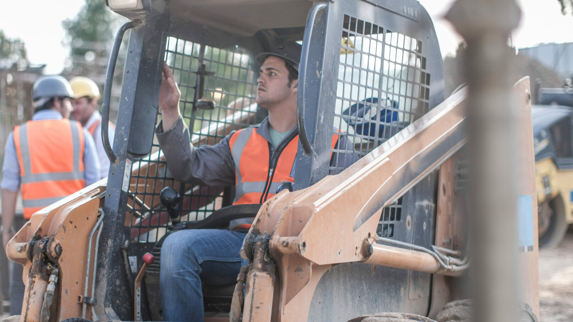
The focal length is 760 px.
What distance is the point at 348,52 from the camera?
3.70 m

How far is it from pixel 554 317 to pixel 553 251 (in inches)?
213

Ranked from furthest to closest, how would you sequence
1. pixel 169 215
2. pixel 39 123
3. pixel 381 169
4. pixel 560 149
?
pixel 560 149 > pixel 39 123 > pixel 169 215 > pixel 381 169

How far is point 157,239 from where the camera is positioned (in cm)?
409

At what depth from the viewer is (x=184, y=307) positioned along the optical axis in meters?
3.56

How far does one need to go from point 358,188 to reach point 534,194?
1902 millimetres

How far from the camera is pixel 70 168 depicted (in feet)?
19.9

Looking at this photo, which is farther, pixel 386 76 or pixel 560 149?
pixel 560 149

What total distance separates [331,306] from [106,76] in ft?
5.45

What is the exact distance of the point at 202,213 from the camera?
447 centimetres

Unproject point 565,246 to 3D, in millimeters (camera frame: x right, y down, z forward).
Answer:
(5164, 1594, 14546)

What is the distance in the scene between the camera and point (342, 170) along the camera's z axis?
3.55m

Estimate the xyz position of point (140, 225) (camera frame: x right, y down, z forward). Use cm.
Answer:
(-78, 34, 402)

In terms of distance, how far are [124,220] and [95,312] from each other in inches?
19.4

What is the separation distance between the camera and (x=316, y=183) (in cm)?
320

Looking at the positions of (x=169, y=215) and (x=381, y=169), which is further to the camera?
(x=169, y=215)

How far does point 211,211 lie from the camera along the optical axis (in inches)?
175

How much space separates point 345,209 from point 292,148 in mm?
850

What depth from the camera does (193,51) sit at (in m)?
4.35

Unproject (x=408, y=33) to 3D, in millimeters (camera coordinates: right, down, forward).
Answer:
(651, -686, 4178)

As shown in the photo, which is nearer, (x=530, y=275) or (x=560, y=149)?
(x=530, y=275)

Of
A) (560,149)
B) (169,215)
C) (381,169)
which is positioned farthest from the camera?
(560,149)

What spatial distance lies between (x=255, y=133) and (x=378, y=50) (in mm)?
769
